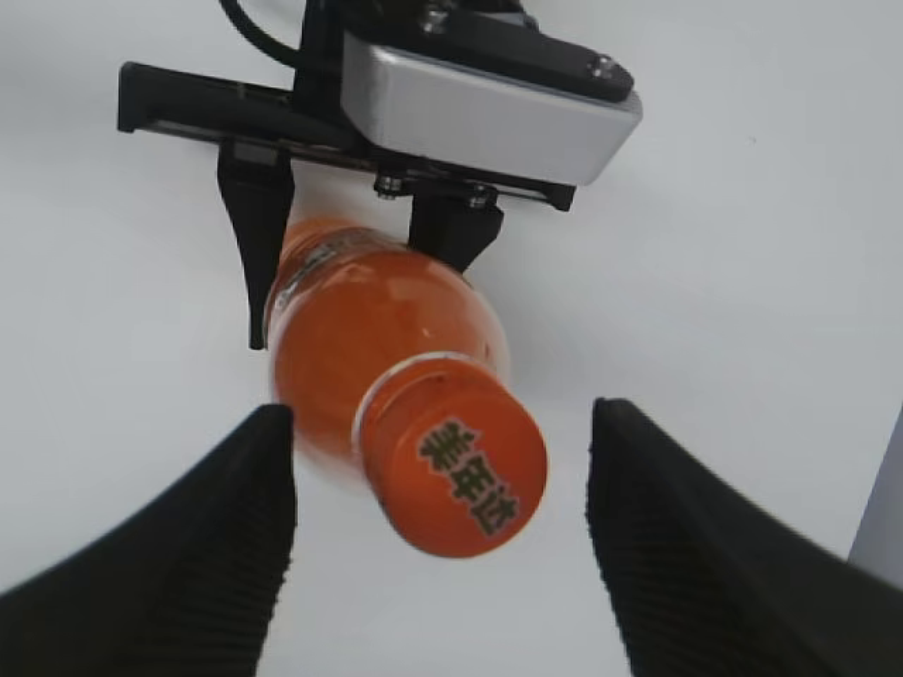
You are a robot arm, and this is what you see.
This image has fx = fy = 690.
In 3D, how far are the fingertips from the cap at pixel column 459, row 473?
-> 0.7 centimetres.
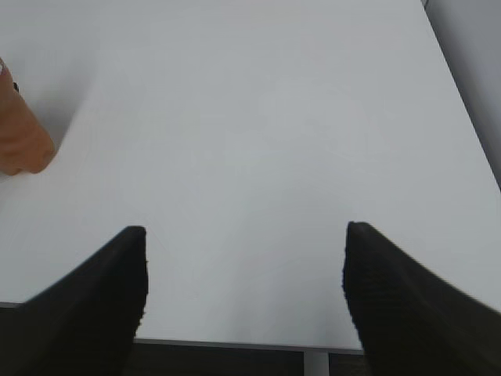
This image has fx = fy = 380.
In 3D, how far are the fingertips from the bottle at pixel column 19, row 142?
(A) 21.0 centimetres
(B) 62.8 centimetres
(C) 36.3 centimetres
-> C
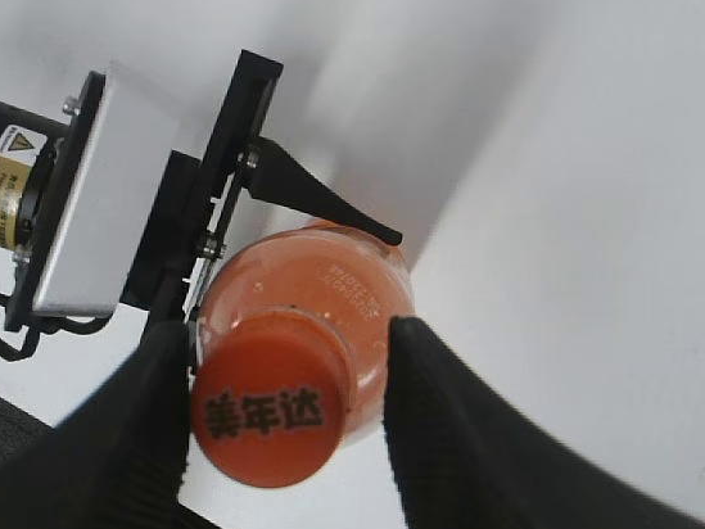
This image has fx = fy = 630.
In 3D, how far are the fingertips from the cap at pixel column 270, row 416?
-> 1.1 centimetres.
